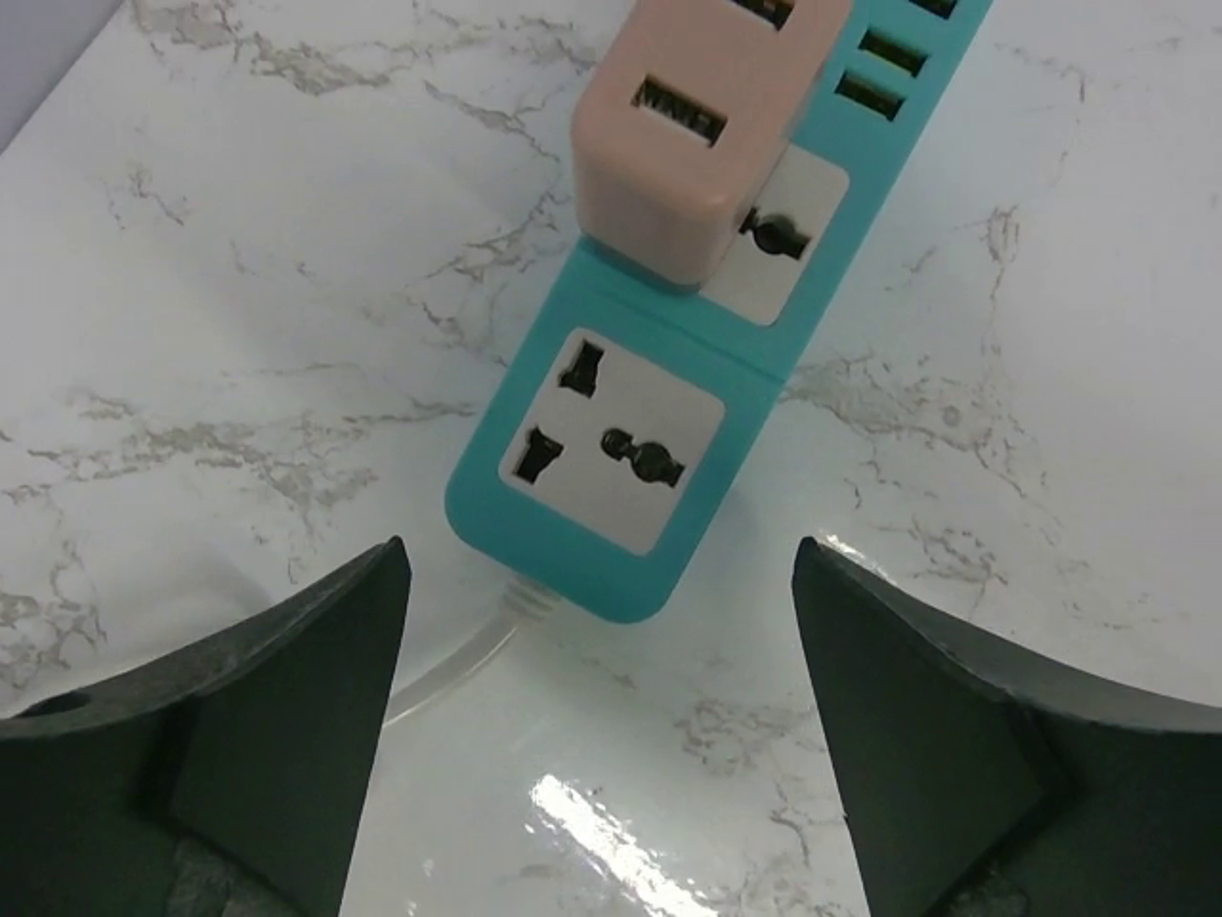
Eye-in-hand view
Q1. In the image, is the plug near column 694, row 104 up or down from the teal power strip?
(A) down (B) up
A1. (B)

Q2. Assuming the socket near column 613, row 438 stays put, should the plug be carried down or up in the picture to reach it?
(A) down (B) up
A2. (A)

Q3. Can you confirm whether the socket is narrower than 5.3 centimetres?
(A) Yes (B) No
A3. (A)

